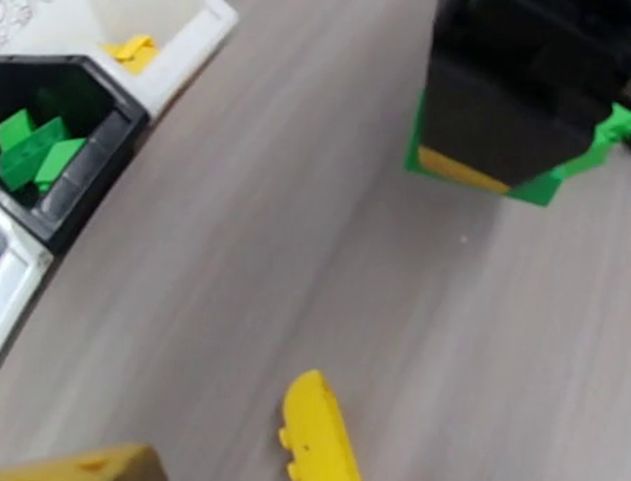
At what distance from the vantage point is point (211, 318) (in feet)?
1.015

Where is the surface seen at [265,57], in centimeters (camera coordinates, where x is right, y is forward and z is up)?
(-4.2, 44.6, 14.3)

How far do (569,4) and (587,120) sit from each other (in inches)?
1.79

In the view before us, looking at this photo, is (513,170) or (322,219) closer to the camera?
(513,170)

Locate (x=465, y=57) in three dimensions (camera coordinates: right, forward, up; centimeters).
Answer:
(4.3, 16.1, 5.3)

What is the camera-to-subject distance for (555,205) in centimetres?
29.6

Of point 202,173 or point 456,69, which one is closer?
point 456,69

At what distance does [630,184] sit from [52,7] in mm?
492

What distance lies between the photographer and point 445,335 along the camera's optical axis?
0.270 metres

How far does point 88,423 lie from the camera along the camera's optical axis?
0.940 feet

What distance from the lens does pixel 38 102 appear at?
429 millimetres

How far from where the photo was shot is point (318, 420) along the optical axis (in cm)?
22.7

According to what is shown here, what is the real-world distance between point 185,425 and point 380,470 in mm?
100

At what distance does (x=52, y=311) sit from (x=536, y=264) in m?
0.291

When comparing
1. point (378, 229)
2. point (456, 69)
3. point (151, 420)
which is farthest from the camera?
point (378, 229)

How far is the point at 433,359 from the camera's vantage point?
10.40 inches

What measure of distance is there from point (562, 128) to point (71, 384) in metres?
0.285

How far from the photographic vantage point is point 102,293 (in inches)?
13.36

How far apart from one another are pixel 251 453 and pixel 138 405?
0.071 m

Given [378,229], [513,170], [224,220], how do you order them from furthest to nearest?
[224,220] → [378,229] → [513,170]

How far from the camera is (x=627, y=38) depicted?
14.0cm

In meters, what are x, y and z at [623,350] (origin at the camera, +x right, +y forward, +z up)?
(0.140, 0.238, -0.053)

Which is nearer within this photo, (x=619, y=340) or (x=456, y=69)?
(x=456, y=69)
